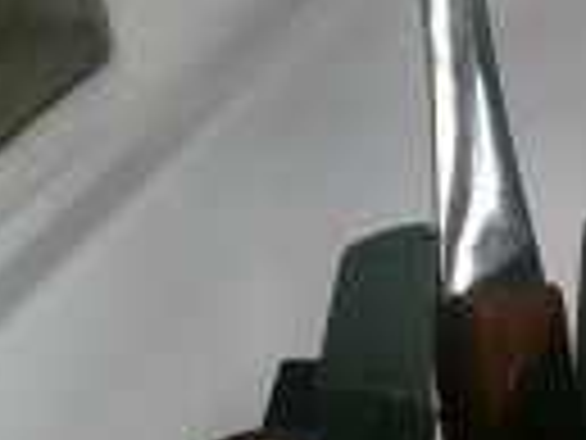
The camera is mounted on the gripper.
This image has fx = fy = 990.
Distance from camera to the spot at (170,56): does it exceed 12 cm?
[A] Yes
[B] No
A
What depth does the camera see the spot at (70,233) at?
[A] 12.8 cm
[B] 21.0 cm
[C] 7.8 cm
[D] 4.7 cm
B
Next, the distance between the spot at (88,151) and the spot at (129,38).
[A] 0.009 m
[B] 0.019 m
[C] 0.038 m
C
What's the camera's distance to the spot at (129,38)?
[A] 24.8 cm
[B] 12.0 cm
A
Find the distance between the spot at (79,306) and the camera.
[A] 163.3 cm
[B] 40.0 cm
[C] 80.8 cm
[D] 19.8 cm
D
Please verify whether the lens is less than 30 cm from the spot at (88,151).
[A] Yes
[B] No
A
